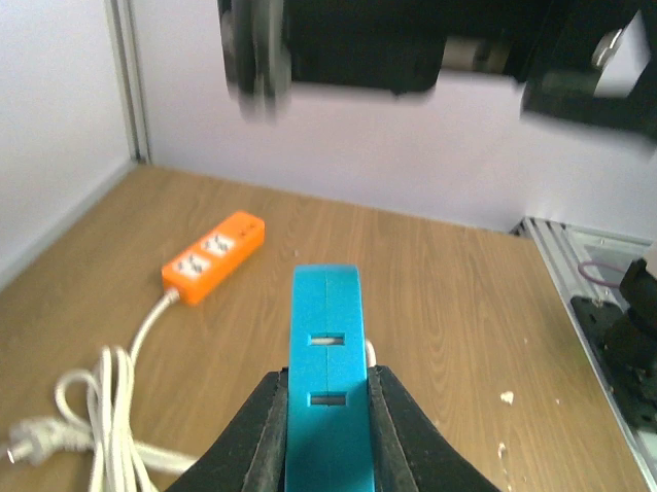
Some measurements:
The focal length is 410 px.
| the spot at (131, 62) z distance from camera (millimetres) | 648 |
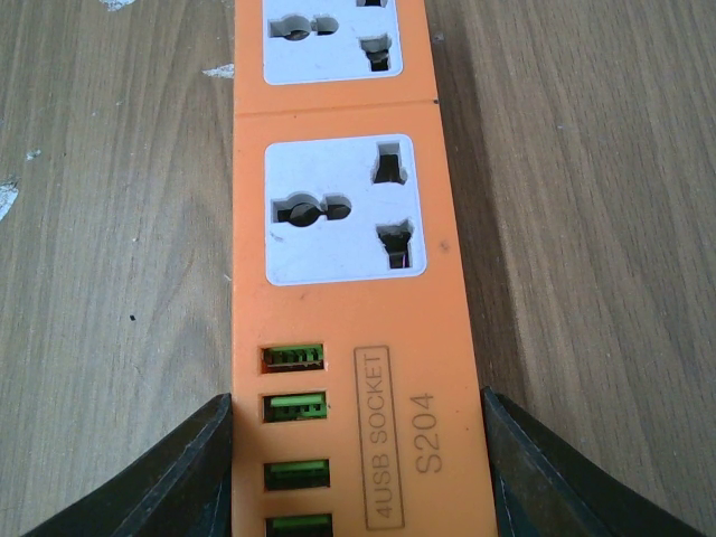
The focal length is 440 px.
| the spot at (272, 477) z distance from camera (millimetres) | 82 |
